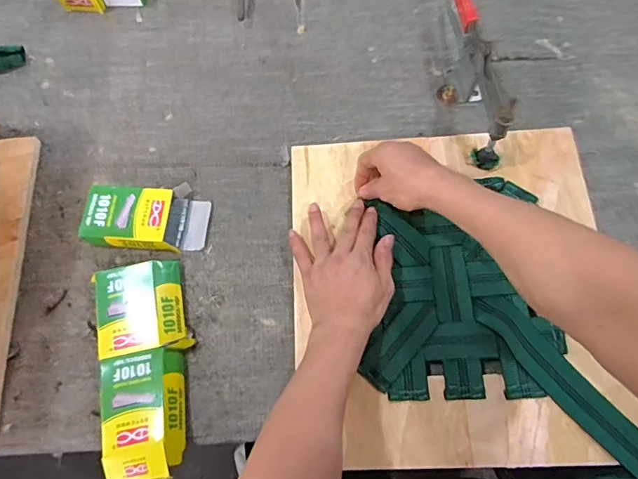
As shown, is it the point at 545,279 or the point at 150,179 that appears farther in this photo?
the point at 150,179

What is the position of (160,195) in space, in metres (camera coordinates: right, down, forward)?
(-0.209, -0.058, 0.618)

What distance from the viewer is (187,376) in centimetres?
56.4

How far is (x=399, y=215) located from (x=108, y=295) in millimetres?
381

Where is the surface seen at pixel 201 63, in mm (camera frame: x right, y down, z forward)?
(-183, -275, 730)

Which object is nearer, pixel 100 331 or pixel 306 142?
pixel 100 331

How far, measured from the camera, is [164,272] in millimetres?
599

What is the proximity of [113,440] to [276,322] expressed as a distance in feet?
0.72

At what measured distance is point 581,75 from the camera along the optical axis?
2.275 feet

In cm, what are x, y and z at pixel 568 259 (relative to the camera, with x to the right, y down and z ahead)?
(21.5, 1.7, 38.8)

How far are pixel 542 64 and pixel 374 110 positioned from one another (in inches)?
10.70

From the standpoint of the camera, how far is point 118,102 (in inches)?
27.74

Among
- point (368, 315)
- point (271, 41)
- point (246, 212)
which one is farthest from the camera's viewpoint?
point (271, 41)

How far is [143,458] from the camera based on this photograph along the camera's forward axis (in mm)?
506

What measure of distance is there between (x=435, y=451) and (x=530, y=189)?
362 millimetres

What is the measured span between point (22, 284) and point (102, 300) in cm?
12.4

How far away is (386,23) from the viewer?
29.46 inches

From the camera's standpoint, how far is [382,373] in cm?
54.6

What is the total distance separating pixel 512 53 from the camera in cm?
72.3

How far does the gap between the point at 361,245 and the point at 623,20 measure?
0.60 meters

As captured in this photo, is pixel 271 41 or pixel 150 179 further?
pixel 271 41

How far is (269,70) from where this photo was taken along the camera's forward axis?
0.72 meters

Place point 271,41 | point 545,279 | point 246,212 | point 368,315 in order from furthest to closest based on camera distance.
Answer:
1. point 271,41
2. point 246,212
3. point 368,315
4. point 545,279
